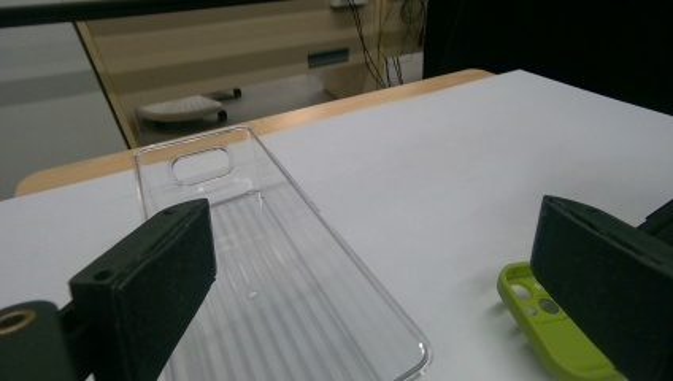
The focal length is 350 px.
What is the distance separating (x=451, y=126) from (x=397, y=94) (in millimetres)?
175

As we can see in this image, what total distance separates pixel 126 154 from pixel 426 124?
0.41 meters

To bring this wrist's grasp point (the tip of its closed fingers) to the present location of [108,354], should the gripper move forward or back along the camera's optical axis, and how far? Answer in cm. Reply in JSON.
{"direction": "back", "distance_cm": 5.5}

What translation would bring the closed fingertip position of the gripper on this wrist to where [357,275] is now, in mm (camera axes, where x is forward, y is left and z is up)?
(73, -1, -39)

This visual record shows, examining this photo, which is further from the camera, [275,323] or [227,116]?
[227,116]

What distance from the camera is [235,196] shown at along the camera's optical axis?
1.148 feet

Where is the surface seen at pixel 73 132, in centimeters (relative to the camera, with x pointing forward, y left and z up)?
(120.3, 93.1, 20.3)

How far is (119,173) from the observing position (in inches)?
15.20

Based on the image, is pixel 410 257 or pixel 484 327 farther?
pixel 410 257

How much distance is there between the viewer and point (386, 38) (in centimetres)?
164.8

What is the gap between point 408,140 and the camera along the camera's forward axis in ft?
1.44

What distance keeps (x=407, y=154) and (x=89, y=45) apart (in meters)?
1.22

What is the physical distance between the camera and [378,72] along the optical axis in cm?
172.4

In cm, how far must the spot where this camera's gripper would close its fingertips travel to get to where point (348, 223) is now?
20.3

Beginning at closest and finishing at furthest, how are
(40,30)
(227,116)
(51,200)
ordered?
(51,200)
(40,30)
(227,116)

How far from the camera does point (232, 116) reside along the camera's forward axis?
6.362 feet

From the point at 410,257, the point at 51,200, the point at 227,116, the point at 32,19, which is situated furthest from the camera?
the point at 227,116

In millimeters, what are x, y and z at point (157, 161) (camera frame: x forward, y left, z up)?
(289, 152, 25)

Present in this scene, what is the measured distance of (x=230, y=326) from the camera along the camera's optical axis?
9.12 inches

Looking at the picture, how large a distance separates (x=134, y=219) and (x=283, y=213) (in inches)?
5.58

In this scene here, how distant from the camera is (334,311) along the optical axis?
0.783 ft

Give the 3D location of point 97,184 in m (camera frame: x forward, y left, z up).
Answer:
(0.370, 0.261, 0.006)

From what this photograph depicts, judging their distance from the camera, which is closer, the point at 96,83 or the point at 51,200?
the point at 51,200

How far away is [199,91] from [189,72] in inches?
3.21

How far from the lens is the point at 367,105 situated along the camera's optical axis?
58.0 centimetres

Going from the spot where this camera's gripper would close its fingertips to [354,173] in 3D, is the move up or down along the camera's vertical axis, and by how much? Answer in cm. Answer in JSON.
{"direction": "up", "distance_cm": 2.5}

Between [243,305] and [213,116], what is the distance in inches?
73.39
